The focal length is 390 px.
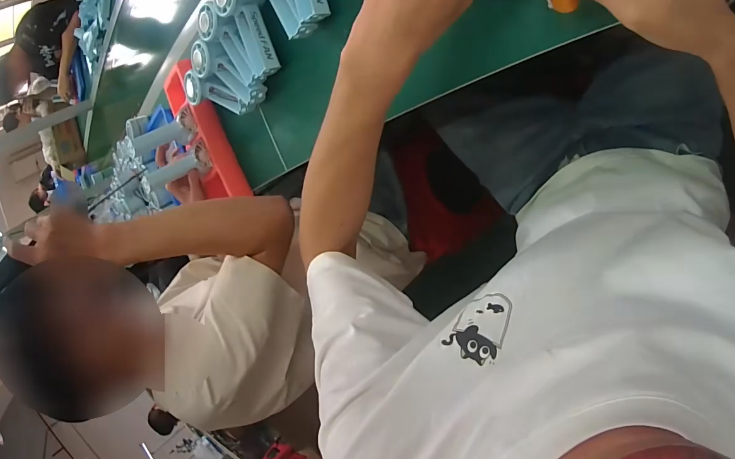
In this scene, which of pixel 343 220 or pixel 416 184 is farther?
pixel 416 184

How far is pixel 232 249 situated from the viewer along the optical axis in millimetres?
474

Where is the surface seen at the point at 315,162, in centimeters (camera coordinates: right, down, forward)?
(-4.8, -5.9, 34.7)

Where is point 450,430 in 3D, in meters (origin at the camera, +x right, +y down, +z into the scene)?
(0.047, 0.138, 0.234)

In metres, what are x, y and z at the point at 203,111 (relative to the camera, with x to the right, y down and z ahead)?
(-0.294, -0.188, 0.612)

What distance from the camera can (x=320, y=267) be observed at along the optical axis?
0.380 metres

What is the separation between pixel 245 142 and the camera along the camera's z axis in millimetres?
613

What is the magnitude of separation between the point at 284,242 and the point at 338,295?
0.202 meters

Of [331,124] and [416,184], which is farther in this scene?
[416,184]

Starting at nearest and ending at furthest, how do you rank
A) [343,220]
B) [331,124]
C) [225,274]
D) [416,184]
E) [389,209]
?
1. [331,124]
2. [343,220]
3. [225,274]
4. [389,209]
5. [416,184]

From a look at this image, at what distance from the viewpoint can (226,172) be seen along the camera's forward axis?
632 mm

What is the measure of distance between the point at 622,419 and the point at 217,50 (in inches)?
23.85

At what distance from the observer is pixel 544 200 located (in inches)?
19.07

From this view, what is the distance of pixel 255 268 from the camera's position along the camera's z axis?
47.7 cm

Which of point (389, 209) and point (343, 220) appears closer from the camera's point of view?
point (343, 220)

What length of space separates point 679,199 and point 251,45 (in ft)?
1.900

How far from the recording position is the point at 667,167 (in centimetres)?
38.9

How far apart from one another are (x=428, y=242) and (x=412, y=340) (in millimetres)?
536

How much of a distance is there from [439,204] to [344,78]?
618mm

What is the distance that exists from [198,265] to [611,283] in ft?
2.627

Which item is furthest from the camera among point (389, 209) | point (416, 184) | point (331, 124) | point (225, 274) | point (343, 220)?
point (416, 184)

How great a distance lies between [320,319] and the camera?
0.348 metres

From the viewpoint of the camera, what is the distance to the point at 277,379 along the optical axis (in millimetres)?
518
